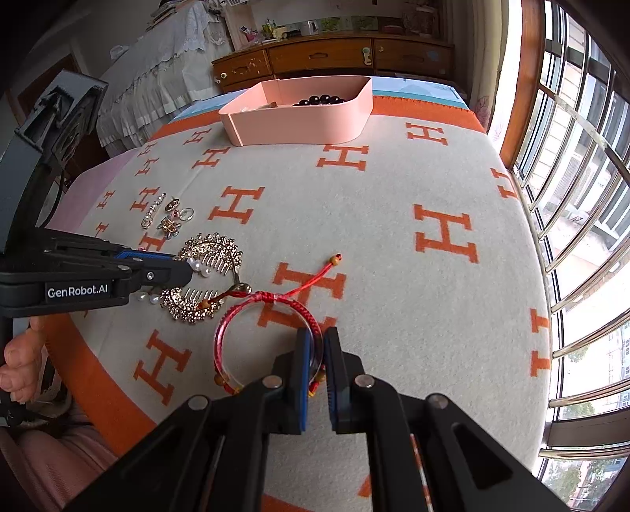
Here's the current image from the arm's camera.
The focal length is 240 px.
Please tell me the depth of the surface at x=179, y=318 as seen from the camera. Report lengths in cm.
15.3 centimetres

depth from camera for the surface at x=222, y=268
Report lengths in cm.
16.7 centimetres

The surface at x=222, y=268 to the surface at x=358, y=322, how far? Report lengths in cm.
10.3 centimetres

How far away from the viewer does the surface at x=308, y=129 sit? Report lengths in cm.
21.9 centimetres

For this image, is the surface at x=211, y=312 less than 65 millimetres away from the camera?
no

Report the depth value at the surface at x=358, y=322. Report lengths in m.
0.133 metres

